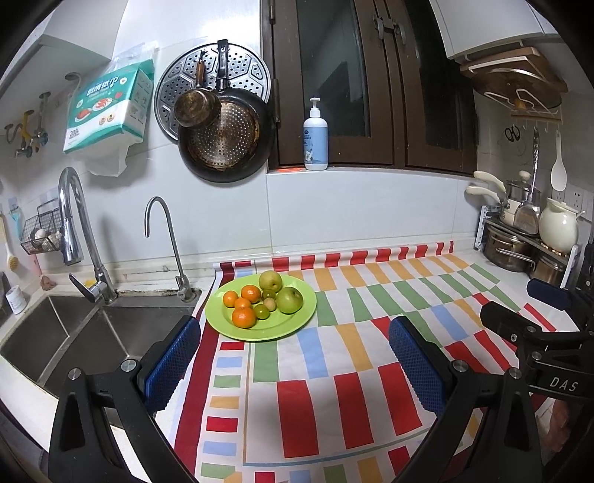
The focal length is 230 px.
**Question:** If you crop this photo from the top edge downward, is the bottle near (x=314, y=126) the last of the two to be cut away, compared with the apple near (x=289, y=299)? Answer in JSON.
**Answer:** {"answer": "no"}

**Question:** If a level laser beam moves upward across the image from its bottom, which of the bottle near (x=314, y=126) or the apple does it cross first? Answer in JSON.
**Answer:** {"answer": "the apple"}

